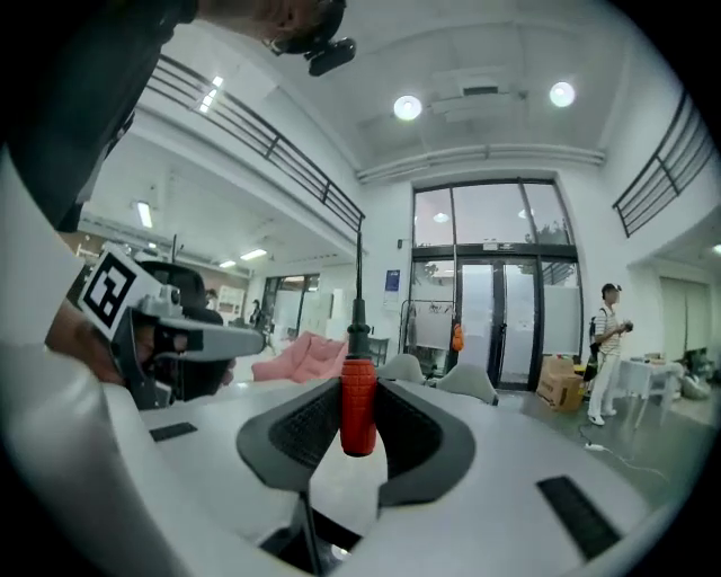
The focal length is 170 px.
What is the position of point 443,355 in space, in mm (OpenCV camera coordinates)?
(1603, 1191, 3028)

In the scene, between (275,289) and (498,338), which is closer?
(498,338)

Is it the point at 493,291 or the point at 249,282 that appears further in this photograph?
the point at 249,282

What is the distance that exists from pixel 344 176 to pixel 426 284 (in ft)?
10.256

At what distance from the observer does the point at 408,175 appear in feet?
12.141

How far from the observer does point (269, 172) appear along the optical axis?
1.886 metres

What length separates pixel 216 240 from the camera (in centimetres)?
359.6

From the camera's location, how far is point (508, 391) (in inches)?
91.13

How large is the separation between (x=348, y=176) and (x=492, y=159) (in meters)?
3.428

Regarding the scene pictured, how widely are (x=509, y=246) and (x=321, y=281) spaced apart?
441.5 centimetres

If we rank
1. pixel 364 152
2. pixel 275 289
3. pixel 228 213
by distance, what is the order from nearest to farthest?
pixel 228 213 < pixel 364 152 < pixel 275 289

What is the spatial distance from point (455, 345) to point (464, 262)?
167.6cm

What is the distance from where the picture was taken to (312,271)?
4.647 m

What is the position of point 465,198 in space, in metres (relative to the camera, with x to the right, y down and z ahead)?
(2.407, -2.191, 3.252)

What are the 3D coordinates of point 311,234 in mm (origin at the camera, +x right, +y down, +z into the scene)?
(-896, -1080, 2942)

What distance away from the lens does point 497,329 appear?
2.672 m

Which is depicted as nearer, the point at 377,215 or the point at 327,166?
the point at 327,166

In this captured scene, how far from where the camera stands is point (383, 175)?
3.731m

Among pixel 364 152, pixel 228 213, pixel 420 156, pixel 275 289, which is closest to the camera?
pixel 228 213

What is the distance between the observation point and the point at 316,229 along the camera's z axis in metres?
2.733

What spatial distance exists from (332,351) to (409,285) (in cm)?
238.8

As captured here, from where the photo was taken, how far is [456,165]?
308.4 centimetres

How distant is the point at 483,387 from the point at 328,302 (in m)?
3.262
